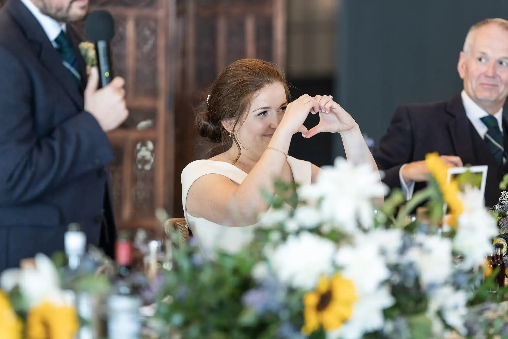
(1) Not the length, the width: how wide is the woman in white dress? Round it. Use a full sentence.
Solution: Width-wise, the woman in white dress comes in at 0.4 m.
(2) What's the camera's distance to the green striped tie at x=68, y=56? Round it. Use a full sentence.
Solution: The camera sees the green striped tie at x=68, y=56 at a depth of 2.2 m.
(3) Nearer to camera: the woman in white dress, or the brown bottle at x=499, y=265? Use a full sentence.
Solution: Of the woman in white dress and the brown bottle at x=499, y=265, the one in front from the camera's view is the brown bottle.
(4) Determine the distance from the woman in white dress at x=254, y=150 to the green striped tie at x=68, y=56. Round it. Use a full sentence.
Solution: The real-world distance between the woman in white dress at x=254, y=150 and the green striped tie at x=68, y=56 is approximately 0.5 m.
